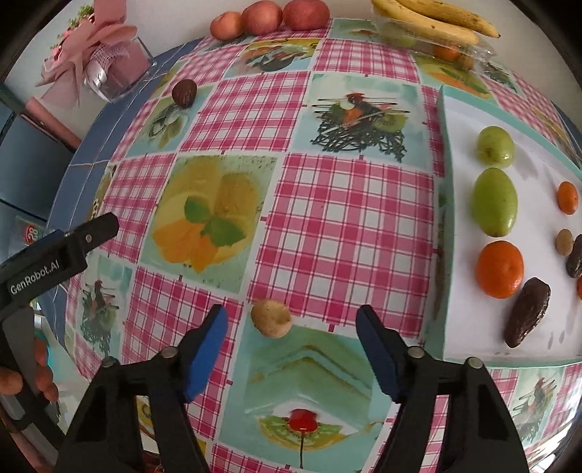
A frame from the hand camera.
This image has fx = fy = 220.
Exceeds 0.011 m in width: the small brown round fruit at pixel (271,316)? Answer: Yep
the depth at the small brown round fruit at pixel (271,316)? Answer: Along the camera's viewing axis, the small brown round fruit at pixel (271,316) is 0.122 m out.
